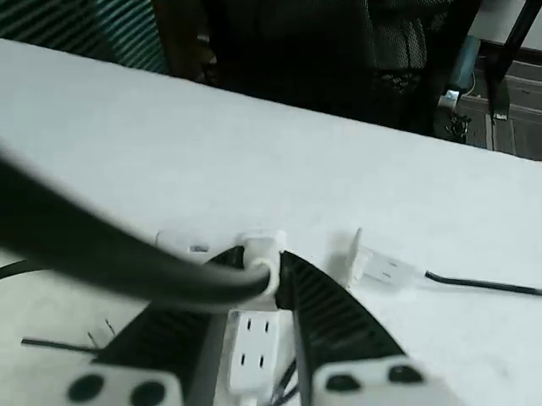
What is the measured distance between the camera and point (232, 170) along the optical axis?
37.0 cm

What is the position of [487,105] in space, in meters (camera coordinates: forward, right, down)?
(1.469, 0.841, -0.352)

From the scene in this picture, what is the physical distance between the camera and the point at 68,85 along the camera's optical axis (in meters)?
0.463

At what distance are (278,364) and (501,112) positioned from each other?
59.36 inches

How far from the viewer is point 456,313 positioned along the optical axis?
10.97 inches

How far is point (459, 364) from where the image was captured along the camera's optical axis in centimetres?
25.6

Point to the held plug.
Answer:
(262, 247)

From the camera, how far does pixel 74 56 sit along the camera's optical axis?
504 millimetres

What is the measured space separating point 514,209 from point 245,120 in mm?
270

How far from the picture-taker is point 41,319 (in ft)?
0.910

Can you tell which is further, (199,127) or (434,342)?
(199,127)

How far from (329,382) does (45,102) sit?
47.4 cm

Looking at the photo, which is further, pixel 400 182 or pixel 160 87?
pixel 160 87

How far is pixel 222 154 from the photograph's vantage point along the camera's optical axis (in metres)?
0.385

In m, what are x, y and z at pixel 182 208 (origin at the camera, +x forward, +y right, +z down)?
(0.341, -0.074, 0.010)

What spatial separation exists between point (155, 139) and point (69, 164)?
0.084 meters

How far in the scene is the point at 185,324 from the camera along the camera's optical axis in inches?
3.69

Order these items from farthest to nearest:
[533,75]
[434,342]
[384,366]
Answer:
[533,75], [434,342], [384,366]
